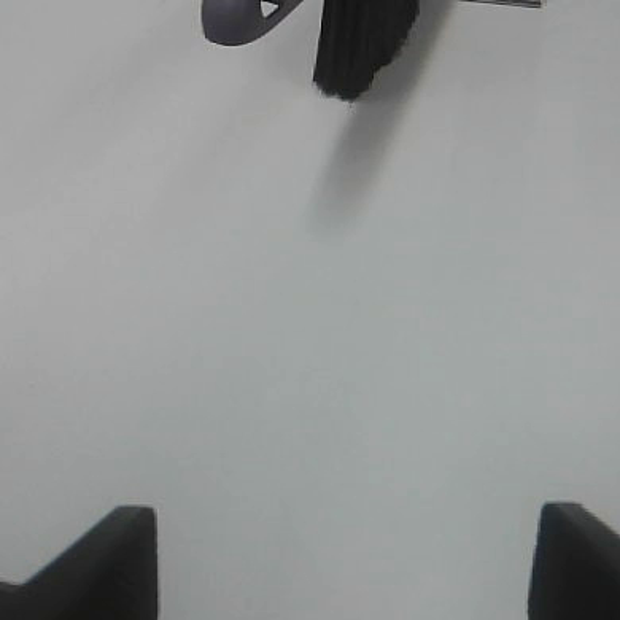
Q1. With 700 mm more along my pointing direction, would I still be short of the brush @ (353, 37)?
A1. No.

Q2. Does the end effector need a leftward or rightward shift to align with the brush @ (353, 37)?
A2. Right.

